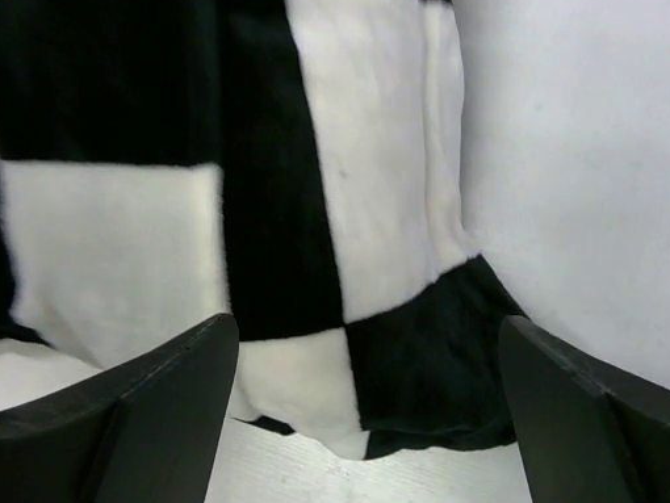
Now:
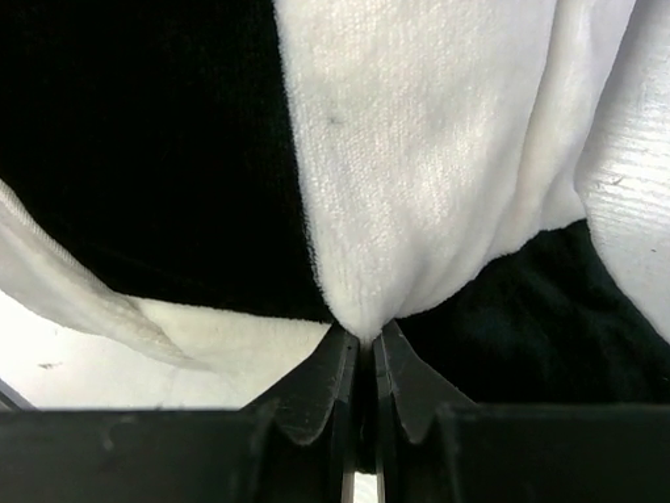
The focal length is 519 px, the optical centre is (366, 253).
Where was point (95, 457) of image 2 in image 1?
on the gripper
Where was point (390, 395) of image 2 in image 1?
on the gripper
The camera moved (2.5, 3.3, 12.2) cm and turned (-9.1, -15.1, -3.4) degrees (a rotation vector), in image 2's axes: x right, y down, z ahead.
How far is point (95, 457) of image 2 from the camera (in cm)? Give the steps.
In image 1: it moves with the camera, so can't triangulate
Depth: about 3.2 cm
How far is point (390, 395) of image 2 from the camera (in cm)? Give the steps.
In image 1: it moves with the camera, so can't triangulate
Depth: about 8.6 cm
